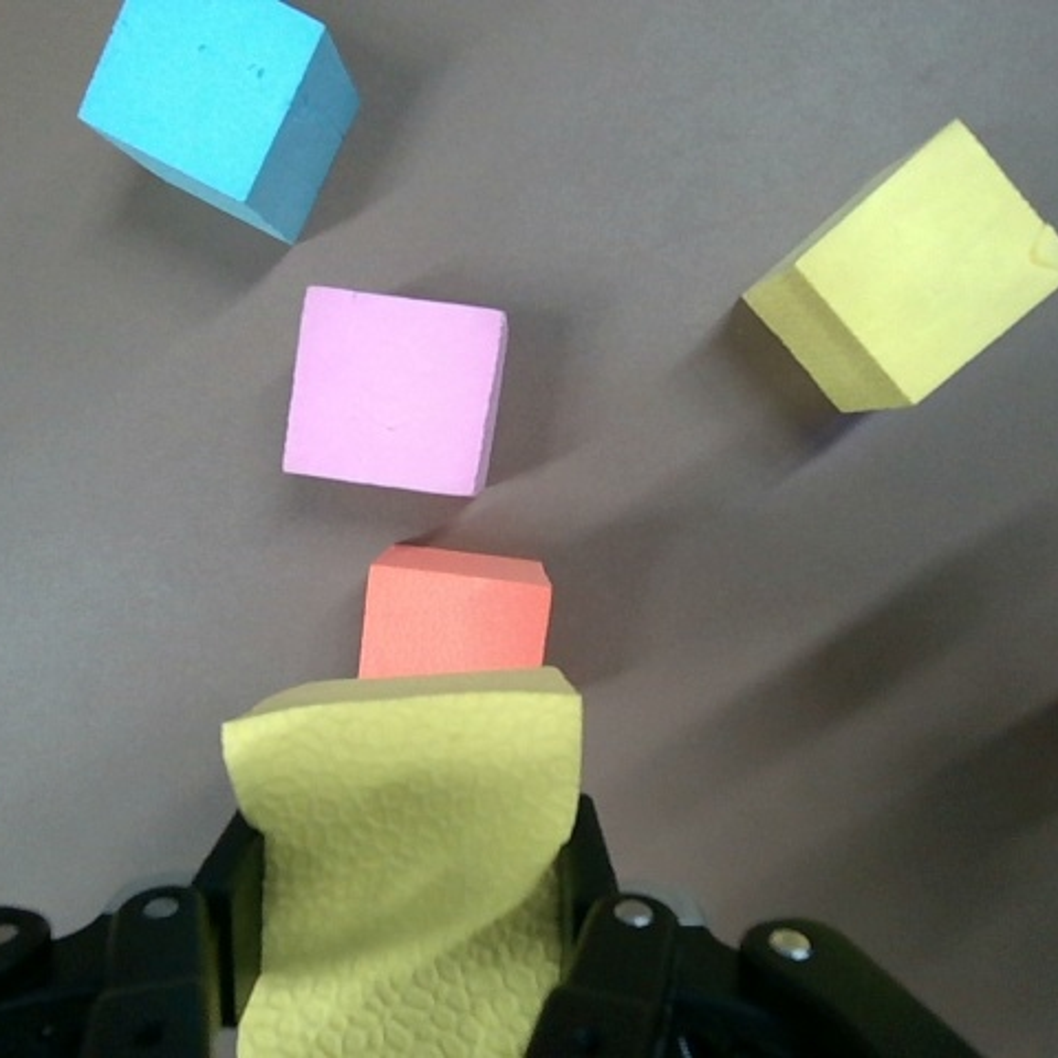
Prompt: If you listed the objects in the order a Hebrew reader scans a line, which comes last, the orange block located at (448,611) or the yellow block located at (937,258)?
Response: the orange block

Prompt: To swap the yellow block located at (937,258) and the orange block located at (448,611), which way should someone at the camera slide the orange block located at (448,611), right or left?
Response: right

